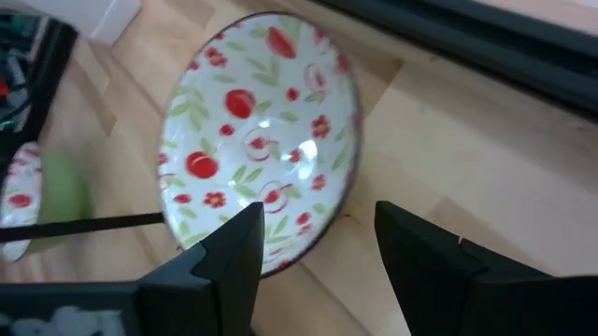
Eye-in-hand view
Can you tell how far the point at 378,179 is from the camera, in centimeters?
15.6 centimeters.
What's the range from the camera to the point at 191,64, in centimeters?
17.1 centimeters.
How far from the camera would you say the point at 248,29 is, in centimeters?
15.7 centimeters.
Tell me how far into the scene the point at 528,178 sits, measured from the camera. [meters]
0.121 meters.
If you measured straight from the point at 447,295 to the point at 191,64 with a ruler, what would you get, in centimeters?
16.4 centimeters.
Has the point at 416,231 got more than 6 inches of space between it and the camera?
No.
